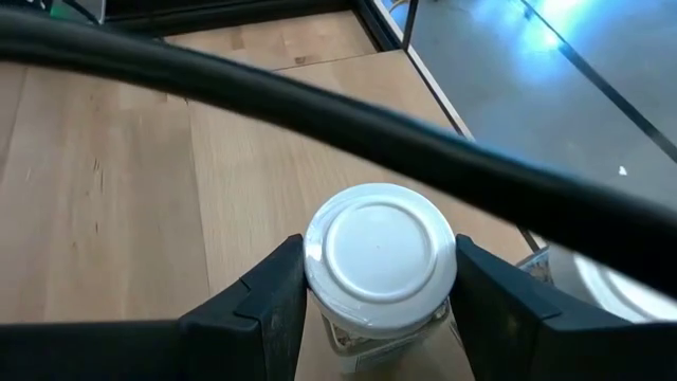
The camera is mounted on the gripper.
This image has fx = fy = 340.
<question>Tell me the distance from the viewpoint to the white-lidded jar at (382,254). In centimeters, please. Round it. Leave out the unit.</question>
<answer>9</answer>
<question>Estimate depth: the surface at (386,282). In centimeters, please. Round it. Leave out the unit.</question>
<answer>9</answer>
<question>In three-dimensional space, how far apart are the surface at (194,279) and the surface at (386,282) (centimeters)? Round it. Leave out the unit.</question>
<answer>20</answer>
<question>camera to the surface at (194,279) distance pls
In centimeters, please. Round it. Leave out the unit.</question>
<answer>24</answer>
<question>Does the surface at (62,74) sit beyond the 17 cm mark from the camera? Return a boolean.</question>
<answer>True</answer>
